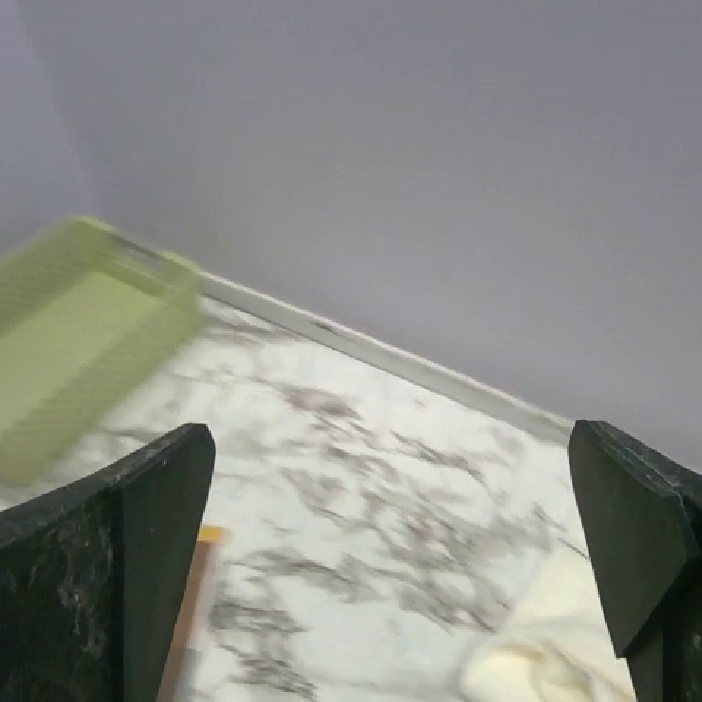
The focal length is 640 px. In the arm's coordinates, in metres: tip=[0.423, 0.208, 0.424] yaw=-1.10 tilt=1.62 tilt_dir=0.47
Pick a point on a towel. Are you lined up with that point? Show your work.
Towel: pixel (547, 661)
Where the gripper would land if lowered straight down: below the picture
Error right in the picture ≈ 0.116 m
Error up in the picture ≈ 0.073 m
Picture right, in the arm's axes = (cos(yaw), sin(yaw)) = (cos(-1.10), sin(-1.10)) = (0.454, -0.891)
Picture up, in the arm's axes = (-sin(yaw), cos(yaw)) = (0.891, 0.454)
Move = error right × picture right + error up × picture up = 0.116 × (0.454, -0.891) + 0.073 × (0.891, 0.454) = (0.118, -0.070) m
New position = tip + move = (0.423, 0.208) + (0.118, -0.070) = (0.541, 0.138) m
Length of the move = √(0.118² + (-0.070)²) = 0.137 m
Lined up (within 0.02 m)? 0.137 ≥ 0.02, so no
